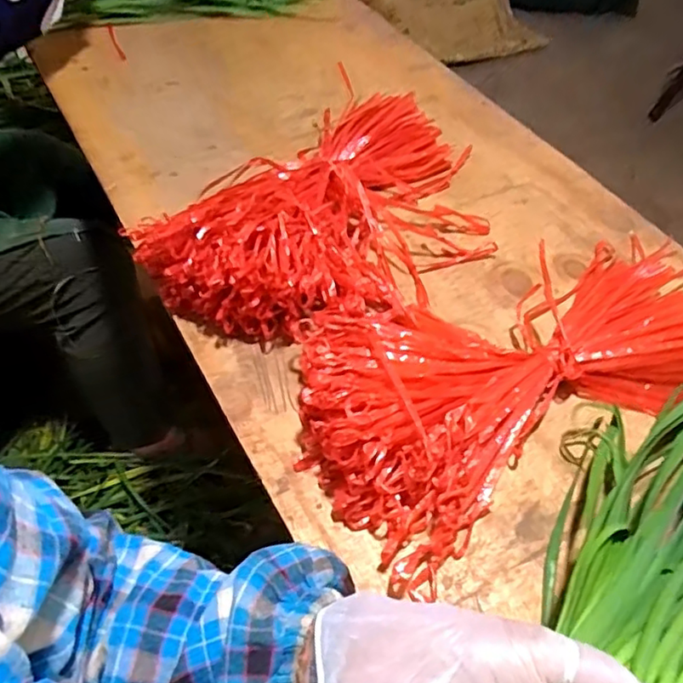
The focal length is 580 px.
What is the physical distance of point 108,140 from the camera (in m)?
0.649

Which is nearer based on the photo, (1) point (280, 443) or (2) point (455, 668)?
(2) point (455, 668)

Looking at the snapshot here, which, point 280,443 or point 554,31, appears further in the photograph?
point 554,31

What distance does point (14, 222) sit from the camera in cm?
75.9

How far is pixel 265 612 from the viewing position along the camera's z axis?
0.897ft

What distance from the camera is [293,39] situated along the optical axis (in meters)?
0.801

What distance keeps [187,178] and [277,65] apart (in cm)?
22.9

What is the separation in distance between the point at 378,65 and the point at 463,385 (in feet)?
1.711

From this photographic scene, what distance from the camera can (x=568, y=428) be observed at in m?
0.437

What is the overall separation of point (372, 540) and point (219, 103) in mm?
549

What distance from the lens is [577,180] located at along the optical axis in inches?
25.18

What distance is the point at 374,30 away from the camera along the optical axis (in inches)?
31.85

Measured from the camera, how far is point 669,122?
1767 mm

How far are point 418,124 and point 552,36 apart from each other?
72.08 inches

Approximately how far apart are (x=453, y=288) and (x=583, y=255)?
13.7 centimetres

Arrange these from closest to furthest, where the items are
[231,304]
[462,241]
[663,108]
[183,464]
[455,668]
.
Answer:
[455,668], [231,304], [462,241], [183,464], [663,108]

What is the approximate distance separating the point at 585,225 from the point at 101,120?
0.553 m

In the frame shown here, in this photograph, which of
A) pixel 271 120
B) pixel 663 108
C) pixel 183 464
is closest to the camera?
pixel 271 120

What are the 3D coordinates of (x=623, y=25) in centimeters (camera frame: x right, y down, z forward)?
(105.7, -118.5, 219.2)

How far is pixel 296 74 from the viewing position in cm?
74.1

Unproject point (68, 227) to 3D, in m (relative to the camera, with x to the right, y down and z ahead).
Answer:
(-0.360, -0.150, 0.781)

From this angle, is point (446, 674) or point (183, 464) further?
point (183, 464)

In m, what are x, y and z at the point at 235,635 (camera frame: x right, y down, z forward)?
(-0.047, 0.132, 0.259)
